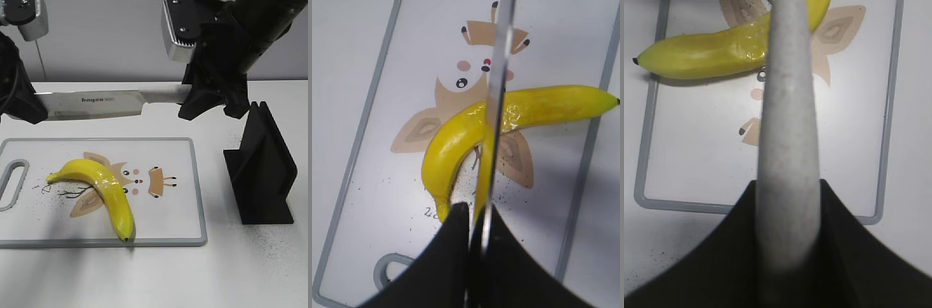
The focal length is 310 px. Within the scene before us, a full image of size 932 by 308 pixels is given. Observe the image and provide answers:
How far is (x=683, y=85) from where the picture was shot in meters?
0.276

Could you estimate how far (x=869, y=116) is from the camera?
0.294 meters

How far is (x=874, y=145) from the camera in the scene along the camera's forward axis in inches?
11.60

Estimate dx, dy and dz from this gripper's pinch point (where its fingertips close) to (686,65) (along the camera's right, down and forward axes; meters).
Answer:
(-0.076, -0.090, 0.126)

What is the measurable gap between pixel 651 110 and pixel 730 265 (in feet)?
0.769

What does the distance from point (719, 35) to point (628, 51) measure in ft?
0.279

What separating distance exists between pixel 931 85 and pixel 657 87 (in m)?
0.255

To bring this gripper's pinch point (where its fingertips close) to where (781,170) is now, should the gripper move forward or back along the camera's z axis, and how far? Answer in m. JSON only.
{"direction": "back", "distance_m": 0.031}

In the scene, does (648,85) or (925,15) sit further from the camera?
(925,15)

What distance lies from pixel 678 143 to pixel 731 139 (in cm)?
4.4

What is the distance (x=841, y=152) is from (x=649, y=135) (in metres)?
0.170

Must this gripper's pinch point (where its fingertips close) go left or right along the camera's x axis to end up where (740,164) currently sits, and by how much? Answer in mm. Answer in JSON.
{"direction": "left", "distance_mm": 38}

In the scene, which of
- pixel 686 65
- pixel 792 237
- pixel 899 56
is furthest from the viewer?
pixel 899 56

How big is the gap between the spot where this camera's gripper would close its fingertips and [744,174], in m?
0.164

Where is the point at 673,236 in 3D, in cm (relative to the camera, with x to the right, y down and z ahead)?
(-9.0, 7.1, 28.2)

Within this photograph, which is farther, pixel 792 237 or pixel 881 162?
pixel 881 162

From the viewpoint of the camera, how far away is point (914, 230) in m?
0.301

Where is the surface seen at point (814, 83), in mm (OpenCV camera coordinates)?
(34, -65, 289)

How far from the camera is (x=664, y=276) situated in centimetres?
6.7

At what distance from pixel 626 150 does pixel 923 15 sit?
0.301 metres

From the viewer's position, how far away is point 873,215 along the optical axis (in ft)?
0.969

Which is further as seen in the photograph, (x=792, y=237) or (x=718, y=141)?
(x=718, y=141)

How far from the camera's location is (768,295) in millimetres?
87

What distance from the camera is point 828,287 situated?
8.2 centimetres

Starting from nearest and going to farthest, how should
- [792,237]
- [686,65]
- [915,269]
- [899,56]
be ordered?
[915,269] → [792,237] → [686,65] → [899,56]

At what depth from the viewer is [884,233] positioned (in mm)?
299

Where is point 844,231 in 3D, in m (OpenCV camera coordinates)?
(0.018, 0.021, 0.083)
